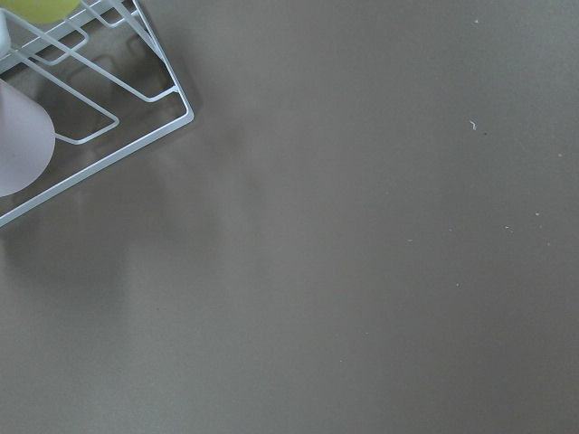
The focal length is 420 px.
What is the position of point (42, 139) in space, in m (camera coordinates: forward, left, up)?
(0.279, 0.165, 0.053)

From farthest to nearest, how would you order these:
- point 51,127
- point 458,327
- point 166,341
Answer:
point 166,341 → point 458,327 → point 51,127

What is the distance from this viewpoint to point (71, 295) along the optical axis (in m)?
0.359

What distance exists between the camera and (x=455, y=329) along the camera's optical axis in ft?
1.069

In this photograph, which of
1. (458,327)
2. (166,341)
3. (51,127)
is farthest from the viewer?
(166,341)

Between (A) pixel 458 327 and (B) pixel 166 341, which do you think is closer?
(A) pixel 458 327

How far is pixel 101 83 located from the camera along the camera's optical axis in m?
0.369

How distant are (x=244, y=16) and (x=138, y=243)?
21.5 cm

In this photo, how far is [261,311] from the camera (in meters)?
0.342

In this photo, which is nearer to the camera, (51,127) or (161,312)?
(51,127)

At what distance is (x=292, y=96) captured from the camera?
0.353 meters

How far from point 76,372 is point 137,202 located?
0.496 feet

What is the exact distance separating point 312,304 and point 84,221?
0.208 metres

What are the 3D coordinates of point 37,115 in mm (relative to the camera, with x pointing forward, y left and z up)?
(279, 168, 69)

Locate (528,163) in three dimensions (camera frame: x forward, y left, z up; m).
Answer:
(0.330, -0.188, 0.044)

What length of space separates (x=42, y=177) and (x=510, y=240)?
394mm

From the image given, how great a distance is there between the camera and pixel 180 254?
353 millimetres

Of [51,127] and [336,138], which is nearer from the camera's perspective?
[51,127]

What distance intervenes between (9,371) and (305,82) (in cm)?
35.3

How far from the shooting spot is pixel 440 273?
1.084 feet

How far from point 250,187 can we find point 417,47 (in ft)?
0.590

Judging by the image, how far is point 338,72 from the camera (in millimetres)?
351

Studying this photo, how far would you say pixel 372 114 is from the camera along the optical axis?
1.134 feet
